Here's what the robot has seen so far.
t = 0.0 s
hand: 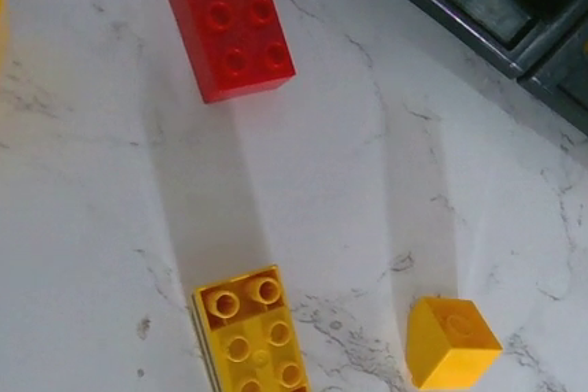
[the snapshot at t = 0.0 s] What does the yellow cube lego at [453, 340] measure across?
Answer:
I'd put it at 0.042 m.
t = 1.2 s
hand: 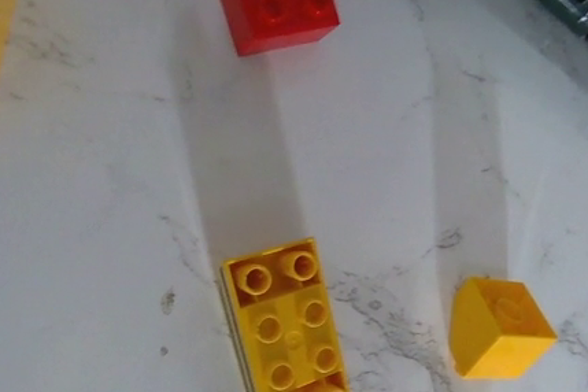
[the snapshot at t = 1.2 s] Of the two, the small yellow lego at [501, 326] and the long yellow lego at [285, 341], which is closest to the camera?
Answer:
The long yellow lego, by the look of it.
